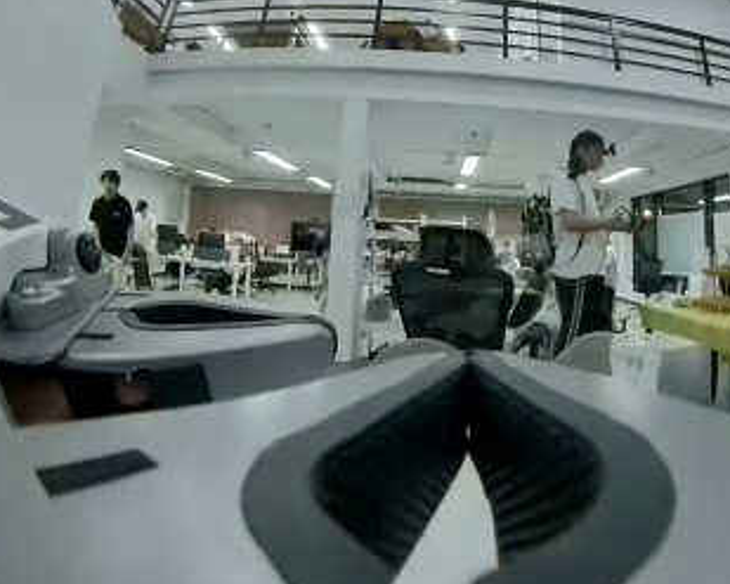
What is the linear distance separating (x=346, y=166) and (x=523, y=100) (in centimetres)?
180.9

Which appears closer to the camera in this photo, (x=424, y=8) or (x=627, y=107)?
(x=627, y=107)

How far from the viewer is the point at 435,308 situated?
141.3 centimetres

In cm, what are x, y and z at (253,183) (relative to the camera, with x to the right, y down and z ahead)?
(-236.5, -212.2, 733.6)

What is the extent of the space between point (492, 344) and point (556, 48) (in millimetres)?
3496

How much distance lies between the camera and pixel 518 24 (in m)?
2.902

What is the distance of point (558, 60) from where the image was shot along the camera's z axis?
9.433 ft

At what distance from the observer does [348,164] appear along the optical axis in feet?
10.406

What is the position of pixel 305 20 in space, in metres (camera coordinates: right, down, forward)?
(-0.846, -2.922, 3.329)

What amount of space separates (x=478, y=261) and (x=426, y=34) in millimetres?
3264

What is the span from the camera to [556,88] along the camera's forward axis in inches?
105.31

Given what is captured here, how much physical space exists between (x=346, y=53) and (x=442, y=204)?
350.7cm

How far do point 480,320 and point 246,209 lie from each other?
6.944 metres

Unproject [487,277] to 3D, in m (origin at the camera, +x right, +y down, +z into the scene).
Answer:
(0.445, -0.039, 1.281)

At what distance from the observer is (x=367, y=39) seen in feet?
10.626

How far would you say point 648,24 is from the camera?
2.451 metres

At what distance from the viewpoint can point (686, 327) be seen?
135.0 centimetres

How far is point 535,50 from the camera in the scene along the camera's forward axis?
285.8 cm

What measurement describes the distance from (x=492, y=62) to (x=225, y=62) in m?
2.699
